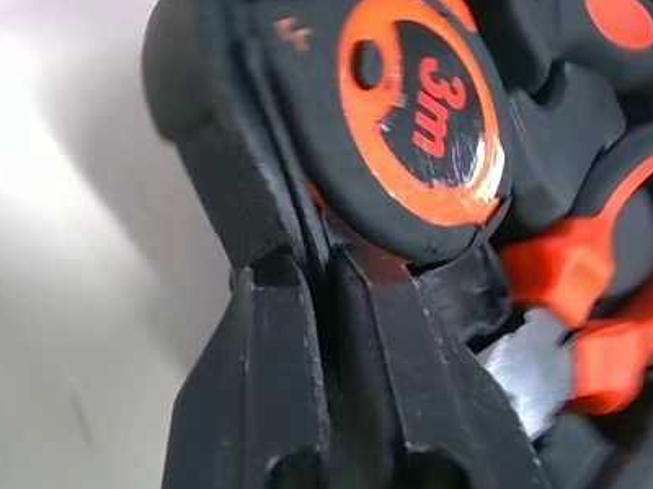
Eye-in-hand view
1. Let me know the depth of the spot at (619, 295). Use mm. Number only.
156
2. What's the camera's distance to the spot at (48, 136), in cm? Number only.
13.4
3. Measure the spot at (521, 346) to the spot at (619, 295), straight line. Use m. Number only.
0.042
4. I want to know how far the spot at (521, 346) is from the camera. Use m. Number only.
0.128
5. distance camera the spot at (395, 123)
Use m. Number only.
0.109
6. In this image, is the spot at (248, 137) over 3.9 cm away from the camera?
yes
